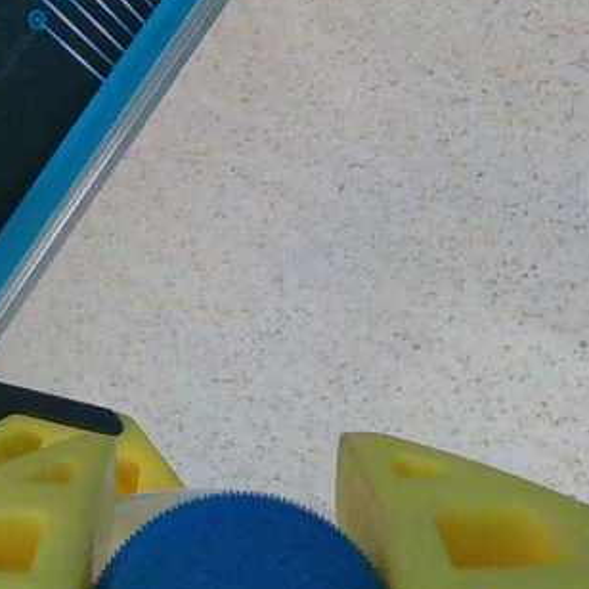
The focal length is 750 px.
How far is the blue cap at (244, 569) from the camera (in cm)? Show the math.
Actual size ≈ 2.4 cm
Opposite edges: (104, 569), (373, 569)
Size in the image = 373 - 104 = 269 px
Distance from the camera = focal length * actual size / size in the image = 750 * 2.4 / 269 = 6.7 cm
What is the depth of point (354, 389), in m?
0.448
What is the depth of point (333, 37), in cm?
60.1
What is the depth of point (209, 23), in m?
0.725
